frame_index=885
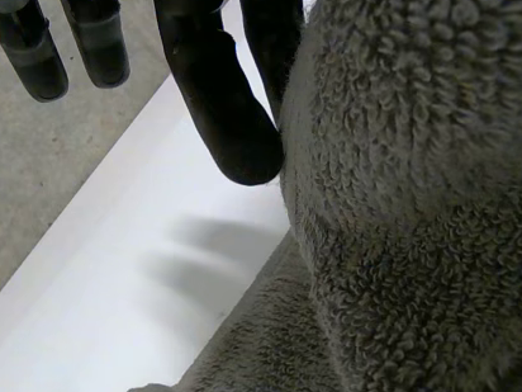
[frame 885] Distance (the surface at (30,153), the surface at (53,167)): 0.026 metres
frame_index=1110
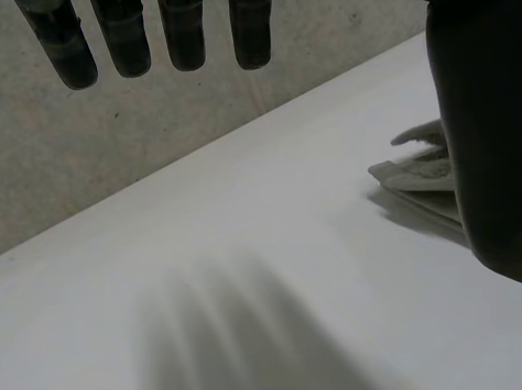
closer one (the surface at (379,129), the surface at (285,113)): the surface at (379,129)
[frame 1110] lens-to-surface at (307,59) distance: 0.711 metres
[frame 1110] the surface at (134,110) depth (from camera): 0.630 metres
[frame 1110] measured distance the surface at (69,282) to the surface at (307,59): 0.498 metres
